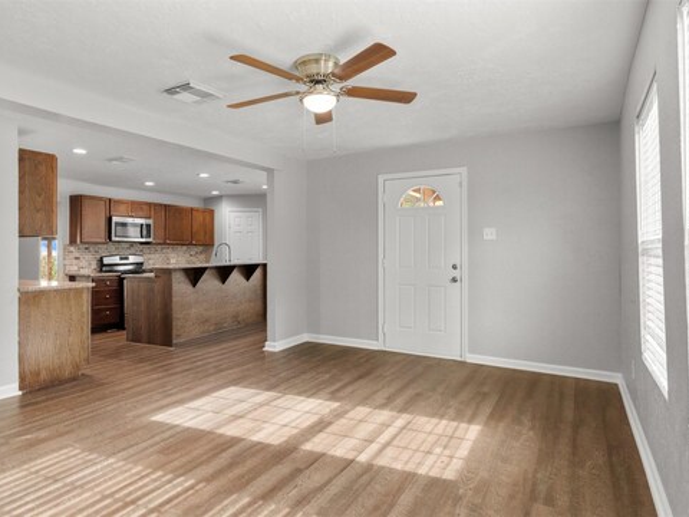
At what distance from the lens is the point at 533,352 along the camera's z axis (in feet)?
14.5

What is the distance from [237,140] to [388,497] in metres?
3.69

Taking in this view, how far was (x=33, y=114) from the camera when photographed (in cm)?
309

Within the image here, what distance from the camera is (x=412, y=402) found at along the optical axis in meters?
3.50

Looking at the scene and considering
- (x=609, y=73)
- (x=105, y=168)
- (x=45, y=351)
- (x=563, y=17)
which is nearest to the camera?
(x=563, y=17)

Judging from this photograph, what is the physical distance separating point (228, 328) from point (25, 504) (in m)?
4.57

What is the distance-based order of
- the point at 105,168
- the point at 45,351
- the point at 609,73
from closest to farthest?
1. the point at 609,73
2. the point at 45,351
3. the point at 105,168

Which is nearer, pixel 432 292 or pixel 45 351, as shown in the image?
pixel 45 351

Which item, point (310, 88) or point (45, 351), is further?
point (45, 351)

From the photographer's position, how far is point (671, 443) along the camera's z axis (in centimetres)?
184

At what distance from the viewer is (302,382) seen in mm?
3994

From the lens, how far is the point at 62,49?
2.58m

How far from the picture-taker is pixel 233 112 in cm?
379

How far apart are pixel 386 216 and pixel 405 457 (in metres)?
3.10

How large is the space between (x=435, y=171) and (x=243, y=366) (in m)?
2.92

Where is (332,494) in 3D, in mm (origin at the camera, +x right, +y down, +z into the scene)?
(-63, 1154, 2161)

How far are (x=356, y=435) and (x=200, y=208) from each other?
22.7 ft

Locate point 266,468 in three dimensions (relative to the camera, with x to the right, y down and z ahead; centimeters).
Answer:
(-43, 115, 240)

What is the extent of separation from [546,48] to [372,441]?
2619 mm

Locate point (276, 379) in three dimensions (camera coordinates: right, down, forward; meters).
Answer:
(-0.64, 1.12, 4.08)

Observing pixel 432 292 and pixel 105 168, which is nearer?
pixel 432 292

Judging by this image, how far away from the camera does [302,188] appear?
568 cm

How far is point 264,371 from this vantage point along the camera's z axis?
14.3ft
